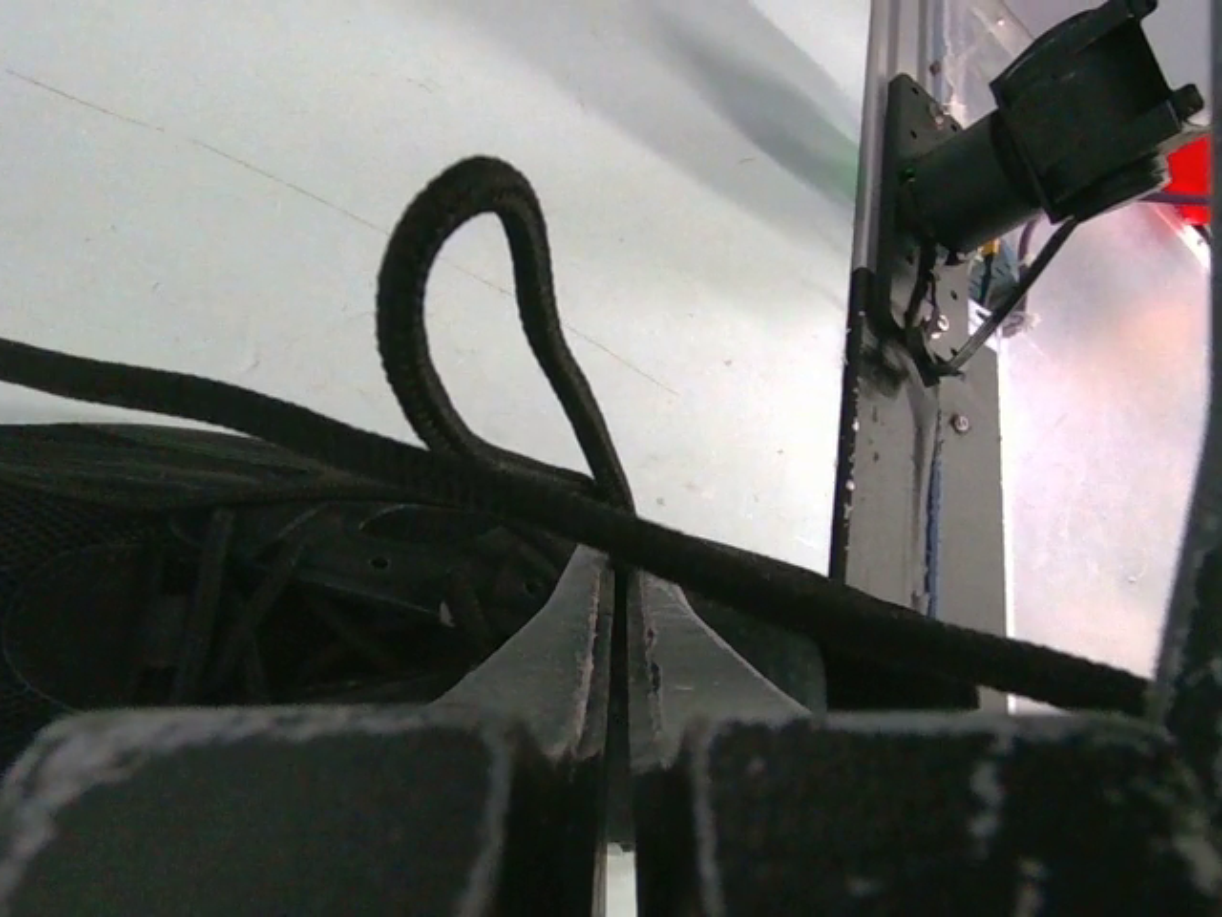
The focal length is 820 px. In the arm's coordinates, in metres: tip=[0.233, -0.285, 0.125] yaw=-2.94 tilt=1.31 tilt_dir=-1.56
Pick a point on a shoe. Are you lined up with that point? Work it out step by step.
Shoe: at (25, 606)
Spot straight below the gripper: (397, 641)
Offset right in the picture ≈ -0.088 m
Offset up in the picture ≈ -0.011 m, after correcting for the viewing angle (in raw pixels, the point is above the landing spot)
Picture right, in the arm's axes = (cos(yaw), sin(yaw)) = (cos(-2.94), sin(-2.94)) = (-0.980, -0.200)
Picture up, in the arm's axes = (-sin(yaw), cos(yaw)) = (0.200, -0.980)
Move = offset right × picture right + offset up × picture up = -0.088 × (-0.980, -0.200) + (-0.011) × (0.200, -0.980) = (0.084, 0.028) m
Goal = tip + move = (0.233, -0.285) + (0.084, 0.028) = (0.317, -0.257) m
Length of the move = √(0.084² + 0.028²) = 0.089 m
Lined up (within 0.02 m)? 0.089 ≥ 0.02, so no
